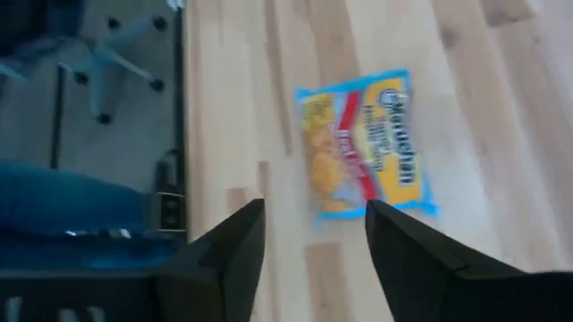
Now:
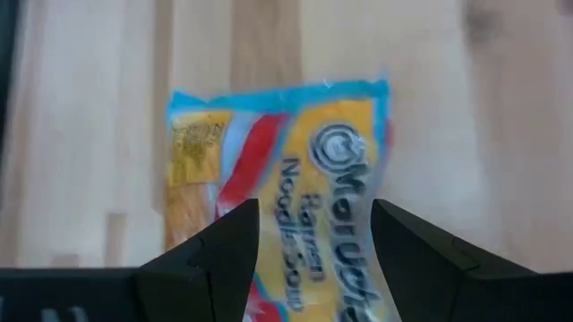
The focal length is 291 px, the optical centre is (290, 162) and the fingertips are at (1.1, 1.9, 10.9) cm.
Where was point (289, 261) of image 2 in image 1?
[375, 148]
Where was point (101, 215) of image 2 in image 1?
[254, 165]
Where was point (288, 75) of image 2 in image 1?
[353, 73]
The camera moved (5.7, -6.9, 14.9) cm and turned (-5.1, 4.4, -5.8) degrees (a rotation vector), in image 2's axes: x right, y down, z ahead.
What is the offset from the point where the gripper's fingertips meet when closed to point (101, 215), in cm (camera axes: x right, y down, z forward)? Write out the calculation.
In image 1: (254, 165)
Lens distortion: small
With the camera's turn undone = (254, 165) rotated by (5.1, -4.4, 5.8) degrees = (232, 134)
Parallax in x = 232 - 101 = 131 px
Pixels from centre = 232 - 290 = -58 px
Depth = (focal length * move right - pixels from centre * move ahead) / parallax = (291 * 5.7 - (-58) * 14.9) / 131 = (1658.7 - (-864.2)) / 131 = 2522.9 / 131 = 19.3 cm
Right of the camera ~ -12.8 cm
Down from the camera ~ 3.5 cm
From the fingertips = (right, down, depth) - fingertips = (-12.8, 3.5, 19.3) - (1.1, 1.9, 10.9) = (-13.9, 1.6, 8.4) cm
Between the fingers? no
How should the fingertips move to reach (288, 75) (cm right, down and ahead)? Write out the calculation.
In image 1: (353, 73)
Lens distortion: small
With the camera's turn undone = (353, 73) rotated by (5.1, -4.4, 5.8) degrees = (342, 51)
Parallax in x = 342 - 288 = 54 px
Pixels from centre = 342 - 290 = 52 px
Depth = (focal length * move right - pixels from centre * move ahead) / parallax = (291 * 5.7 - 52 * 14.9) / 54 = (1658.7 - 774.8) / 54 = 883.9 / 54 = 16.4 cm
Right of the camera = (x - centre x) * depth / focal length = (288 - 290) * 16.4 / 291 = -0.1 cm
Down from the camera = (y - centre y) * depth / focal length = (75 - 162) * 16.4 / 291 = -4.9 cm
From the fingertips = (right, down, depth) - fingertips = (-0.1, -4.9, 16.4) - (1.1, 1.9, 10.9) = (-1.2, -6.8, 5.5) cm
Between the fingers? no
